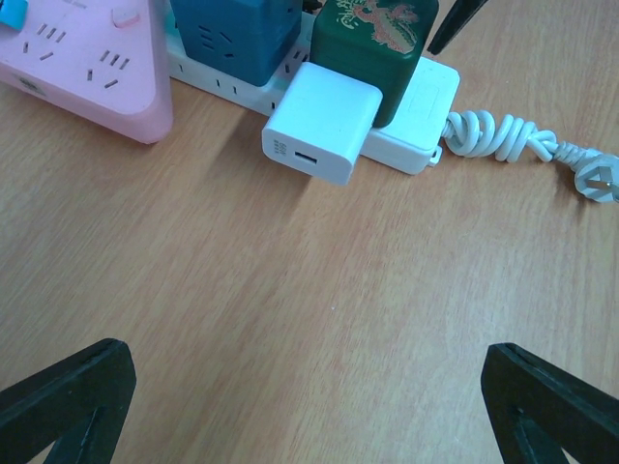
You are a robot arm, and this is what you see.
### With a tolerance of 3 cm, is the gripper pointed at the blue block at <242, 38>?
no

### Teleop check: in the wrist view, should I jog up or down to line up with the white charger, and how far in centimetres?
up 3.2 cm

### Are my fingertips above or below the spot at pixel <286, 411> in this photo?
above

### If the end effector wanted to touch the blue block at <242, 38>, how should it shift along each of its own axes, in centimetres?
left 3.9 cm, up 7.6 cm, forward 16.3 cm

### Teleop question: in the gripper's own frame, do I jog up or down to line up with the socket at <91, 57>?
up

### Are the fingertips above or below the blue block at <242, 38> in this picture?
below

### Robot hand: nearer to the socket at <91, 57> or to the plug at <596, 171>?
the socket

